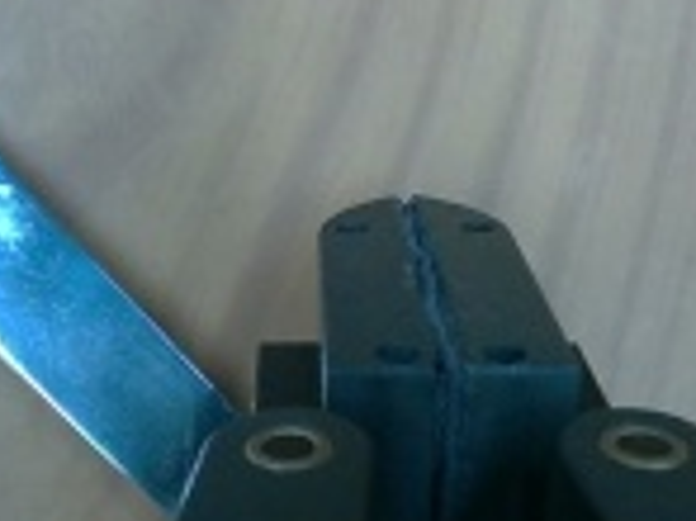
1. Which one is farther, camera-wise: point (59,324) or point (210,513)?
Point (59,324)
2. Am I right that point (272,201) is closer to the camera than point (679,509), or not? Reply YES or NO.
NO
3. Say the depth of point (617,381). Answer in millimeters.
Approx. 116 millimeters
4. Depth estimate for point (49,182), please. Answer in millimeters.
Approx. 114 millimeters
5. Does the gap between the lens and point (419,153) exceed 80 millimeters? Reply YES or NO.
YES
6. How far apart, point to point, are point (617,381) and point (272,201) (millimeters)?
Approx. 44 millimeters
